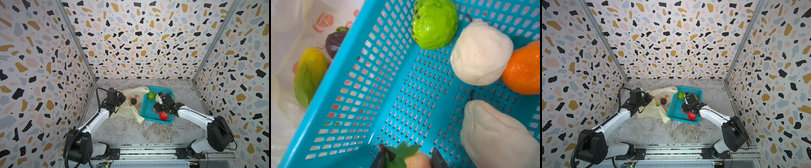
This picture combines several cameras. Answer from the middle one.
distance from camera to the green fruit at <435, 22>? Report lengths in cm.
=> It's roughly 15.6 centimeters from the lens.
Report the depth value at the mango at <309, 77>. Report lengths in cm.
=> I'd estimate 23.9 centimeters.
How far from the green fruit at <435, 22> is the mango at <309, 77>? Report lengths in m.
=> roughly 0.259 meters
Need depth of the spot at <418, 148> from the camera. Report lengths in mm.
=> About 79 millimeters.
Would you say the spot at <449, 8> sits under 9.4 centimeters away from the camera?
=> No.
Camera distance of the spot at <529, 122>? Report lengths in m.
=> The depth is 0.141 meters.
